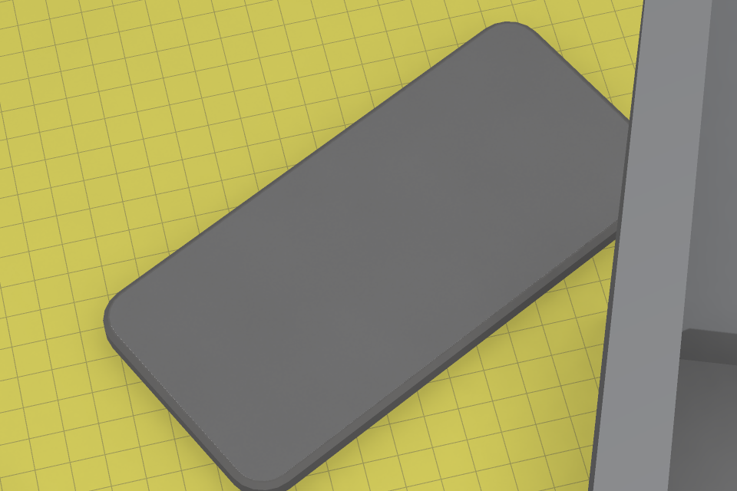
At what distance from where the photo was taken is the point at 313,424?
2.349 ft

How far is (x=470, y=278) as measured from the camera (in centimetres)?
73.7

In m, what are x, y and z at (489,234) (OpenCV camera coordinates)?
(0.034, -0.003, 0.744)

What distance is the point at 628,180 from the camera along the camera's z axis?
506mm

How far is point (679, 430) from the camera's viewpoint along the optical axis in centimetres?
71.8

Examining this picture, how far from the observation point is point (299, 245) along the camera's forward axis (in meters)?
0.744

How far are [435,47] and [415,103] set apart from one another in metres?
0.027

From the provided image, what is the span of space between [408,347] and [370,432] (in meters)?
0.026

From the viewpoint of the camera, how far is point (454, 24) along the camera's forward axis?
789mm

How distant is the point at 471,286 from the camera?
736mm

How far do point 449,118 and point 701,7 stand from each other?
0.242m

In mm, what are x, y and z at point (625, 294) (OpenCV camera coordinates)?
(49, 9, 494)

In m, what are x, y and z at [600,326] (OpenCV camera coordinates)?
(0.066, 0.023, 0.738)

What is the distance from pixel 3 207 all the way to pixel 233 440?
0.349ft

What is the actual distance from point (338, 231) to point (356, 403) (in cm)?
5.5

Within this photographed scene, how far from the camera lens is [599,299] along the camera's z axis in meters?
0.742

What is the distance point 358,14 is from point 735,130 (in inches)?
7.77

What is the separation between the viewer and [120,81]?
2.567 ft
